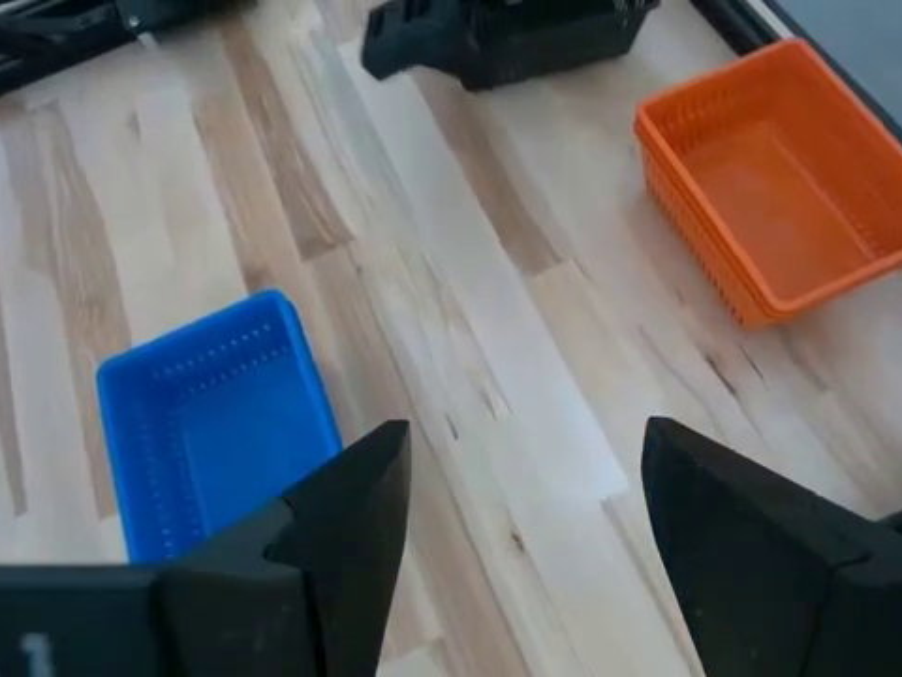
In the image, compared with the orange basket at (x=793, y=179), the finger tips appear lower.
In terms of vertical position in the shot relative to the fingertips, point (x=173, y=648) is further down.
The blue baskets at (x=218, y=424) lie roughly 324 mm from the fingertips.
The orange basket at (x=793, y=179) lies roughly 381 mm from the fingertips.
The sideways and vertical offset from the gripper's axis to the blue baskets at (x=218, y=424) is 167 mm left and 128 mm down.
